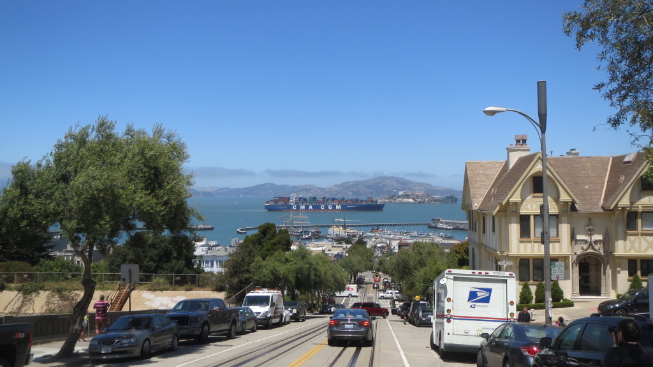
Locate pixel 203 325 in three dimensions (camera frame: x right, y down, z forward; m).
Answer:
(-4.68, 5.43, 21.33)

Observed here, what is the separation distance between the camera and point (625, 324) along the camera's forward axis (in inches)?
271

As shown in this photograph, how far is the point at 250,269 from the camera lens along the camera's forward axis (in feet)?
168

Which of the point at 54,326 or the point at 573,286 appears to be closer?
the point at 54,326

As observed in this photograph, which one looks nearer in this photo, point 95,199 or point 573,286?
point 95,199

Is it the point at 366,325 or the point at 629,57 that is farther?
the point at 366,325

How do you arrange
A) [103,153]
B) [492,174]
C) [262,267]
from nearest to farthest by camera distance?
[103,153], [492,174], [262,267]

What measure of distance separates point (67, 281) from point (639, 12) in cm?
3529

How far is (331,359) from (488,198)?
25092 millimetres

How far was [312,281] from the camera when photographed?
55.2 m

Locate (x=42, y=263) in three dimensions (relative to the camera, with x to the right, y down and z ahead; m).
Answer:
(-25.41, 7.13, 50.00)

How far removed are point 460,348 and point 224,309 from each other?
33.6ft

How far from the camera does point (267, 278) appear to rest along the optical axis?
165ft

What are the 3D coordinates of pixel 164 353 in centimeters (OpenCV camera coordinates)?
(-529, 555, 1830)

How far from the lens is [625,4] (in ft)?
37.3

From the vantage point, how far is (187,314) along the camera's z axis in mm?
21266

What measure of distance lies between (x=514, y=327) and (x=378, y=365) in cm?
444

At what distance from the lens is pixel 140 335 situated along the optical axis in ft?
53.3

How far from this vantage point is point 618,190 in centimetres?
3425

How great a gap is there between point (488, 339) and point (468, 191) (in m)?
31.4

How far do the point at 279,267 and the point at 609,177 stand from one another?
28.4m

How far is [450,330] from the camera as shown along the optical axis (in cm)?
1764

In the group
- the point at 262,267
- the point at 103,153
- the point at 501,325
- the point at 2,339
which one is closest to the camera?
the point at 2,339
